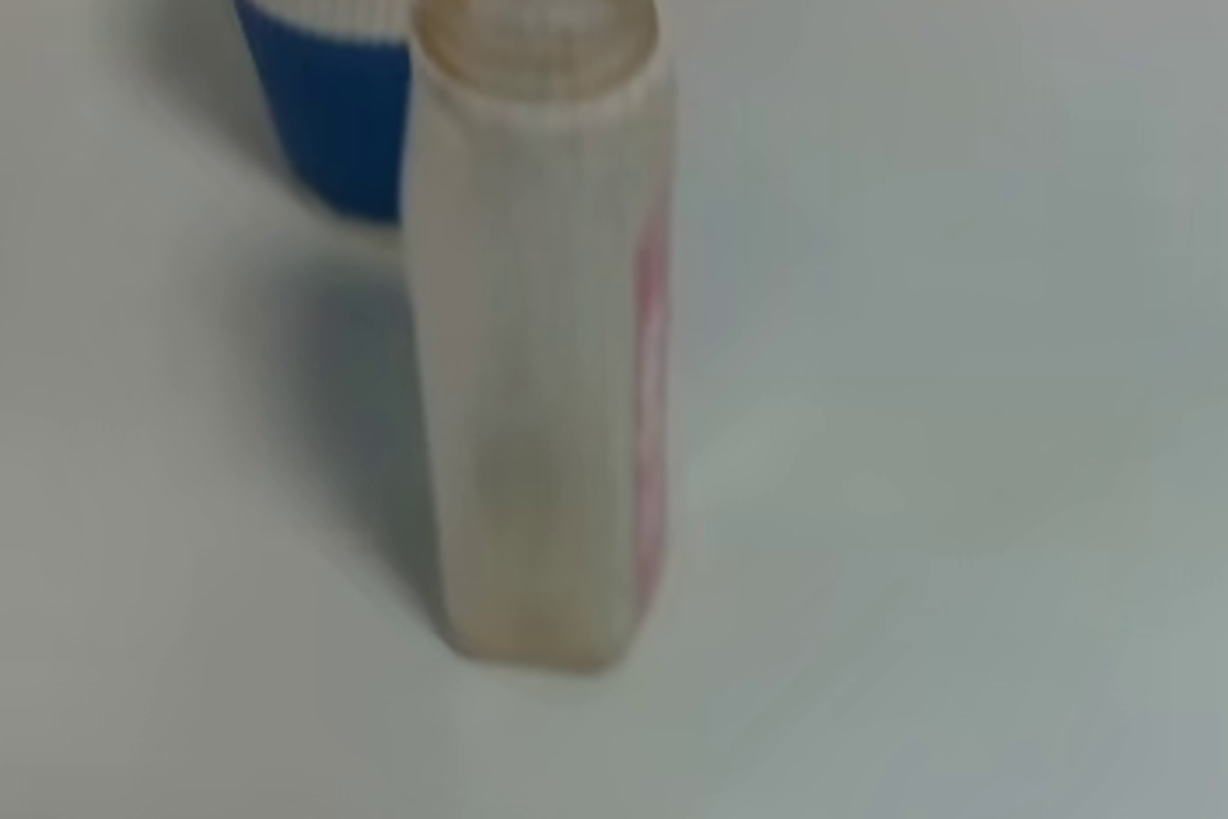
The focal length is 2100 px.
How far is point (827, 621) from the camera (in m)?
0.447
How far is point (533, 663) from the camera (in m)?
0.428
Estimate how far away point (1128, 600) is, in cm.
46.1
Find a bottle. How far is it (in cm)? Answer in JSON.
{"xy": [544, 131], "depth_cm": 32.8}
